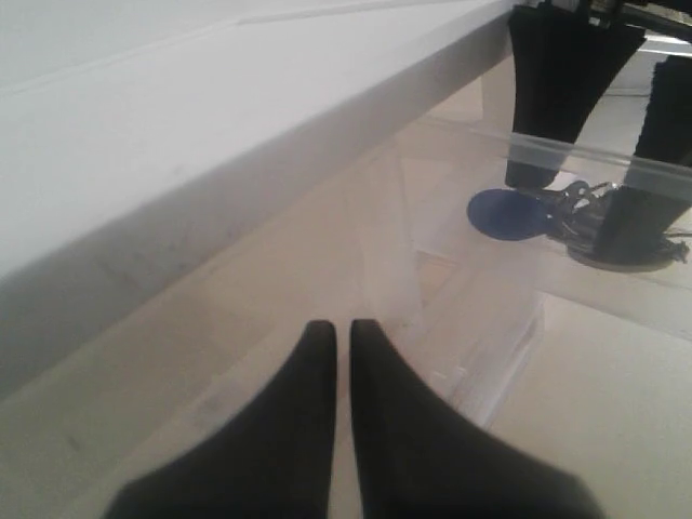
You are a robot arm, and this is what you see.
How far apart, point to point, are the surface at (386, 107) and the surface at (313, 358) in centimeters? Leave out the unit.
Answer: 8.4
Guess how far the surface at (302, 130) is from the lens. In centimeters, please. Leave out the unit.
Answer: 12.1
What's the distance from my viewpoint to the surface at (313, 358) in centimeters? Leave out the unit.
Answer: 9.2
Estimate the true distance between the surface at (543, 449) and the surface at (571, 340). In centimeters, please. Leave out the unit.
Answer: 9.4
Depth to the surface at (303, 151), please. In centimeters, please. Leave out the unit.
Answer: 12.2
